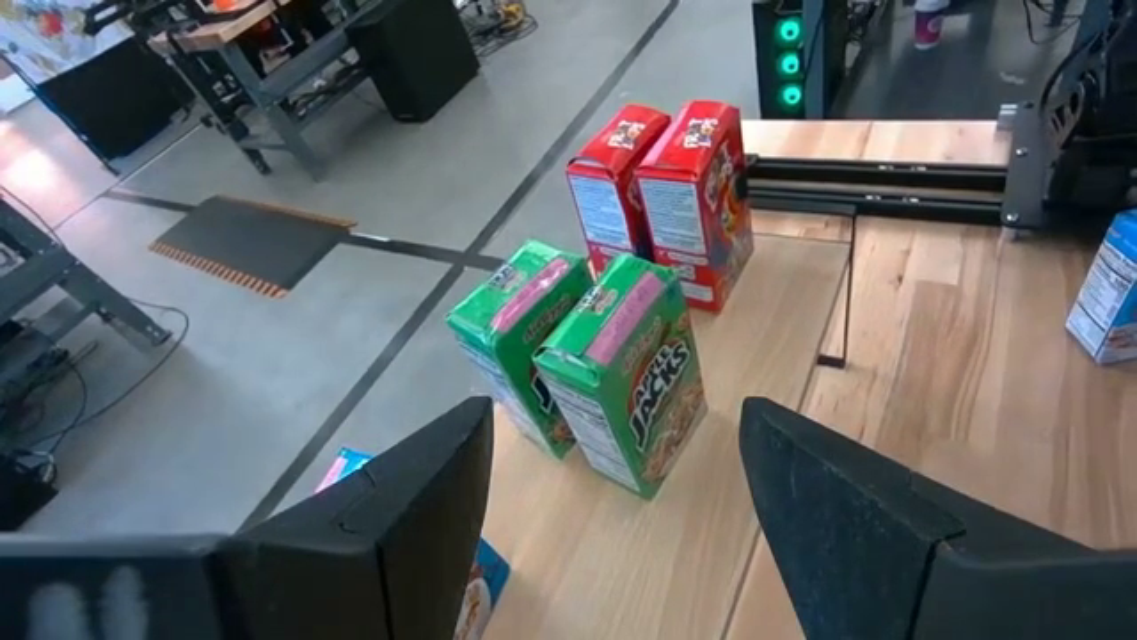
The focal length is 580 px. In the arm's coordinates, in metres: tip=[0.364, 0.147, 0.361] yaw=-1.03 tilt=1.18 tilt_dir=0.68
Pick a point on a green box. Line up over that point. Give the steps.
Green box: at (617, 356)
Spot straight below the gripper: below the picture
Gap right in the picture ≈ -0.021 m
Gap up in the picture ≈ 0.111 m
Picture right, in the arm's axes = (cos(yaw), sin(yaw)) = (cos(-1.03), sin(-1.03)) = (0.515, -0.857)
Picture up, in the arm's axes = (-sin(yaw), cos(yaw)) = (0.857, 0.515)
Move = gap right × picture right + gap up × picture up = -0.021 × (0.515, -0.857) + 0.111 × (0.857, 0.515) = (0.084, 0.075) m
Goal = tip + move = (0.364, 0.147) + (0.084, 0.075) = (0.448, 0.222) m
Length of the move = √(0.084² + 0.075²) = 0.113 m
Lined up before the move (within 0.02 m)? 0.113 ≥ 0.02, so no
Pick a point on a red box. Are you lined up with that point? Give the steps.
Red box: at (693, 168)
Spot straight below the gripper: below the picture
Gap right in the picture ≈ 0.033 m
Gap up in the picture ≈ 0.234 m
Picture right, in the arm's axes = (cos(yaw), sin(yaw)) = (cos(-1.03), sin(-1.03)) = (0.515, -0.857)
Picture up, in the arm's axes = (-sin(yaw), cos(yaw)) = (0.857, 0.515)
Move = gap right × picture right + gap up × picture up = 0.033 × (0.515, -0.857) + 0.234 × (0.857, 0.515) = (0.218, 0.092) m
Goal = tip + move = (0.364, 0.147) + (0.218, 0.092) = (0.582, 0.239) m
Length of the move = √(0.218² + 0.092²) = 0.237 m
Lined up (within 0.02 m)? 0.237 ≥ 0.02, so no
